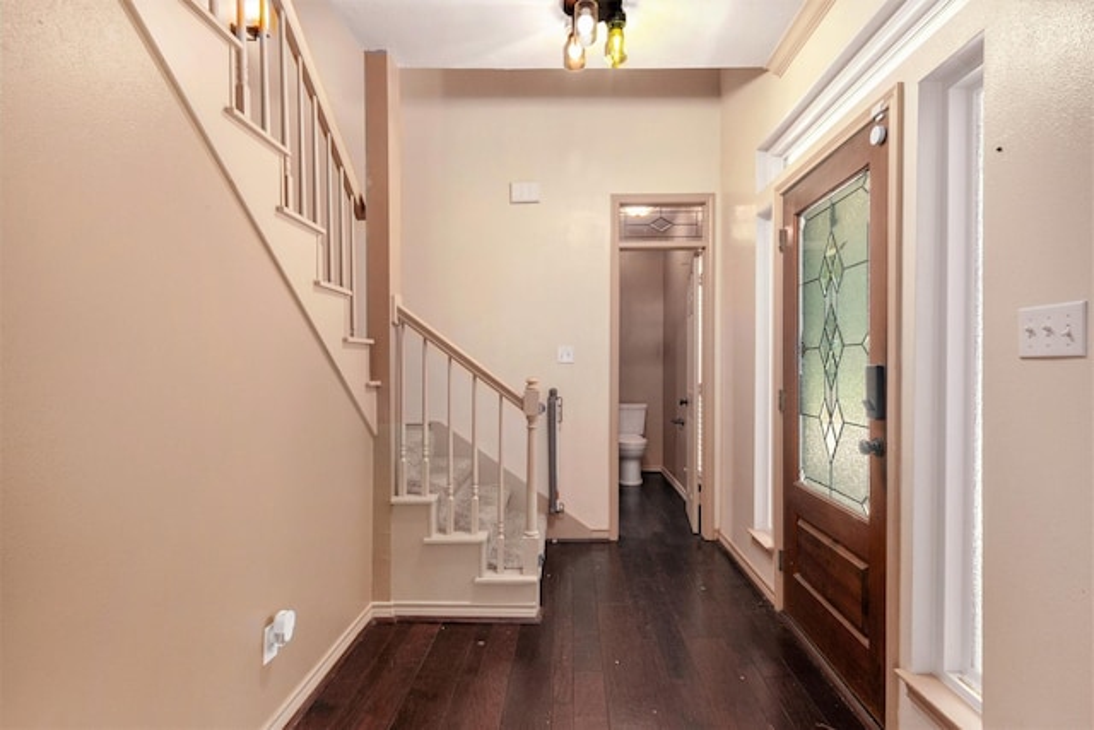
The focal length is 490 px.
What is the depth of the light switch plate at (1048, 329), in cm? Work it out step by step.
Edge pixels: (1018, 329), (1087, 329)
True size ~ 13.6 cm
Size in the image = 1087 - 1018 = 69 px
Depth = focal length * true size / size in the image = 490 * 13.6 / 69 = 96.6 cm
